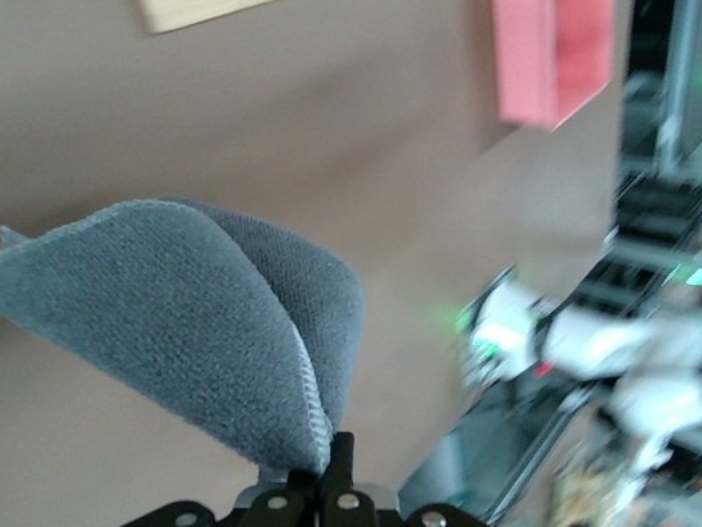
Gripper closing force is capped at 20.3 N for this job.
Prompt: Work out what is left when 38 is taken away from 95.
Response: Taking 38 away from 95 leaves 57.

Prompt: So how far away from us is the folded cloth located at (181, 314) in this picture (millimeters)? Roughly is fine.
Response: 139 mm

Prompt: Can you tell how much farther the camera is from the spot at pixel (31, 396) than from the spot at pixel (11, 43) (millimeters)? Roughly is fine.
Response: 74 mm

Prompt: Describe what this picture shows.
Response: A gripper holds a grey-blue cloth above a beige surface, with a pink open box-like object and part of a wooden item near the top and a blurry white robot arm on the right.

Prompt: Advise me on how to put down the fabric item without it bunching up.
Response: Lower it slowly until its free edge touches the surface, then draw the gripper back as you lay the rest flat before letting go.

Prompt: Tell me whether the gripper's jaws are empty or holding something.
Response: The jaws are closed on something and are not empty.

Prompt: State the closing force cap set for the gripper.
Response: 20.3 N

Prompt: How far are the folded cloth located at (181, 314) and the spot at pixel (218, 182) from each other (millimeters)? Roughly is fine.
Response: 441 mm

